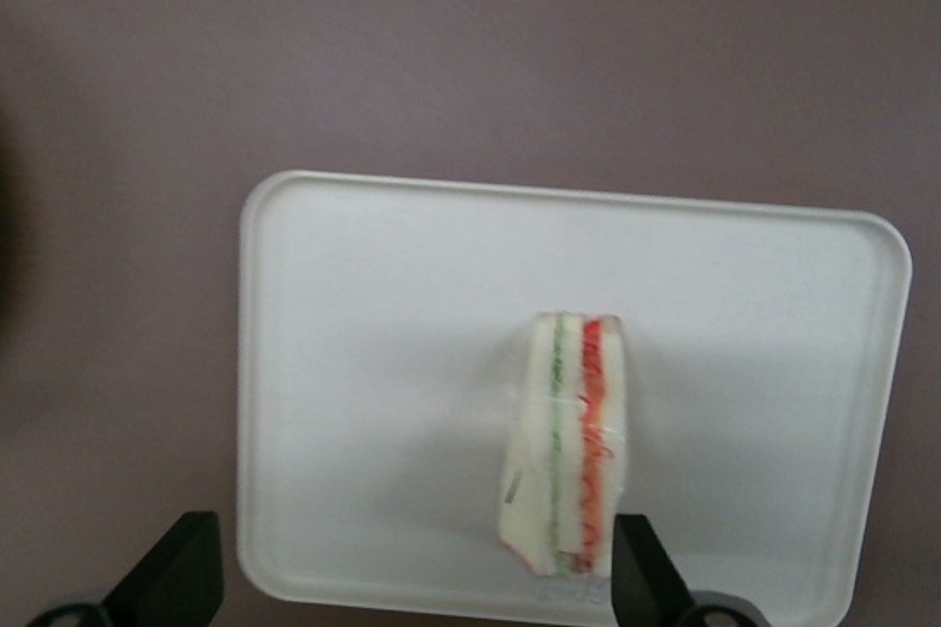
TCP correction for the tray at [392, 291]: Left 3.3 centimetres and up 2.4 centimetres.
the tray distance along gripper axis: 23.5 centimetres.
